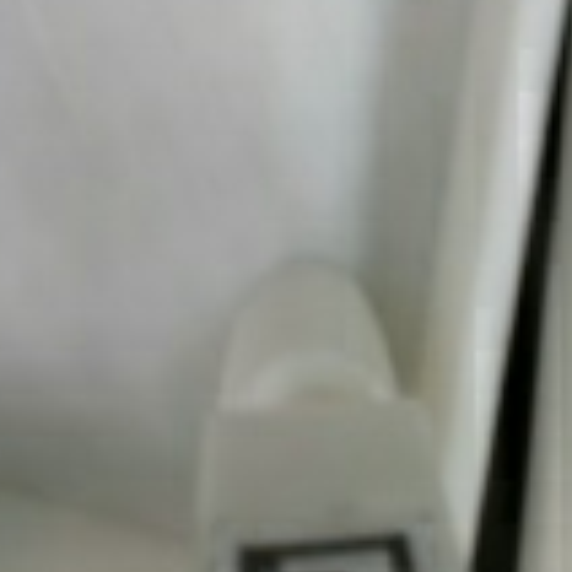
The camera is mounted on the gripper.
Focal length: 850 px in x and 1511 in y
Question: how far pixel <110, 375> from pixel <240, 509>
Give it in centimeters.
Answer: Around 6.1 centimeters, point to point.

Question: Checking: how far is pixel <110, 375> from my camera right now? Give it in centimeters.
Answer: About 15.8 centimeters from the camera.

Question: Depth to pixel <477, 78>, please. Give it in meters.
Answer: 0.144 meters or so.

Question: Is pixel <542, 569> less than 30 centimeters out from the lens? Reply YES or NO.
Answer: YES.

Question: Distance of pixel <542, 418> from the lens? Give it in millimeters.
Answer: Close to 151 millimeters.

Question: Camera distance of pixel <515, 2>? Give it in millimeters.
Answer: I'd say 130 millimeters.

